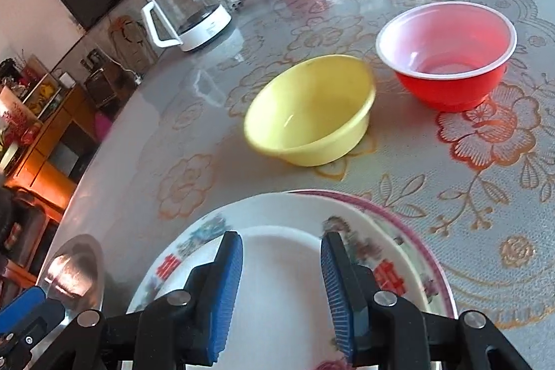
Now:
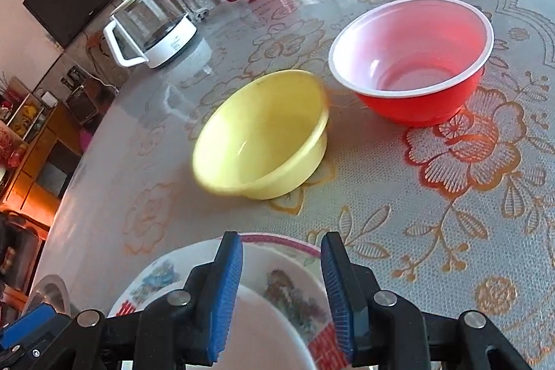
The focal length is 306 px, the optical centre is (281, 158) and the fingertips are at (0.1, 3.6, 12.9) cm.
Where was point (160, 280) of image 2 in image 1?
[209, 233]
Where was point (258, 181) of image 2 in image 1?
[308, 145]
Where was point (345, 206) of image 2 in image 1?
[385, 174]
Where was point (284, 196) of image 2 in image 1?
[329, 164]
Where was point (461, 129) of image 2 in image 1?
[486, 115]
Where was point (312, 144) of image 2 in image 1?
[360, 118]
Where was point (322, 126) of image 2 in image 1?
[370, 102]
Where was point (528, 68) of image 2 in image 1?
[544, 70]
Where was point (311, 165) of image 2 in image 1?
[355, 138]
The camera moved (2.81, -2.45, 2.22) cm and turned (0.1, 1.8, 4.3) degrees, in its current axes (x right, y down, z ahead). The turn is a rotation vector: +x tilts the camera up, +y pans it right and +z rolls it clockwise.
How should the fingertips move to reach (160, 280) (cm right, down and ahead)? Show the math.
In image 1: (209, 233)
Lens distortion: too large to triangulate
Depth by eye ≈ 18.0 cm
Right of the camera ≈ -8.0 cm
Down from the camera ≈ 8.1 cm
Offset = (right, down, depth) - fingertips = (-8.0, 8.1, 18.0) - (0.1, 3.6, 12.9) = (-8.1, 4.5, 5.1) cm
Between the fingers? no
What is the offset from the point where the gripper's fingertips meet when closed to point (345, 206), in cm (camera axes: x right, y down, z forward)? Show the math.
In image 1: (385, 174)
Lens distortion: small
Corrected for the turn = (385, 174) rotated by (-0.1, -1.8, -4.3) degrees = (375, 167)
Parallax in y = 167 - 206 = -39 px
Pixels from centre = 167 - 158 = 9 px
Depth = (focal length * move down - pixels from centre * move ahead) / parallax = (306 * (-2.45) - 9 * 2.22) / (-39) = (-749.7 - 19.98) / (-39) = -769.68 / (-39) = 19.7 cm
Right of the camera ≈ 4.3 cm
Down from the camera ≈ 3.2 cm
Offset = (right, down, depth) - fingertips = (4.3, 3.2, 19.7) - (0.1, 3.6, 12.9) = (4.2, -0.4, 6.8) cm
Between the fingers? no
